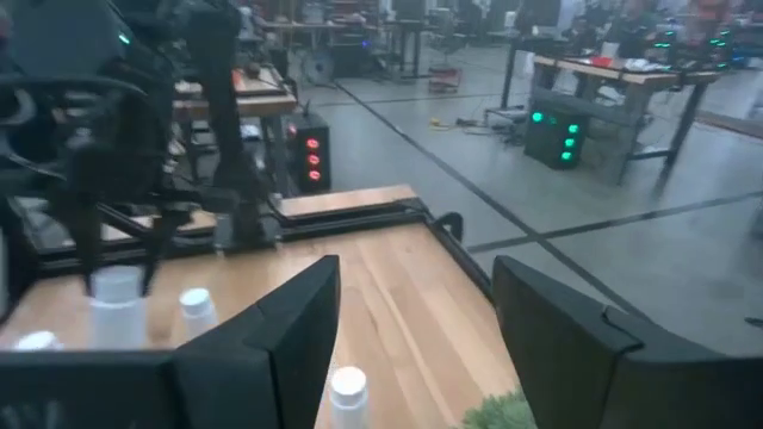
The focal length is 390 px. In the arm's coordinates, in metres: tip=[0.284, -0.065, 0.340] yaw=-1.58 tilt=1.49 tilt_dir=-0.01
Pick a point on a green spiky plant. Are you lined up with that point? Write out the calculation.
Green spiky plant: at (504, 412)
Going straight down, the gripper lands: below the picture
Offset right in the picture ≈ 0.095 m
Offset up in the picture ≈ 0.127 m
Picture right, in the arm's axes = (cos(yaw), sin(yaw)) = (cos(-1.58), sin(-1.58)) = (-0.009, -1.000)
Picture up, in the arm's axes = (-sin(yaw), cos(yaw)) = (1.000, -0.009)
Move = offset right × picture right + offset up × picture up = 0.095 × (-0.009, -1.000) + 0.127 × (1.000, -0.009) = (0.126, -0.096) m
Target = tip + move = (0.284, -0.065) + (0.126, -0.096) = (0.410, -0.161) m
Length of the move = √(0.126² + (-0.096)²) = 0.158 m
Lined up (within 0.02 m)? 0.158 ≥ 0.02, so no
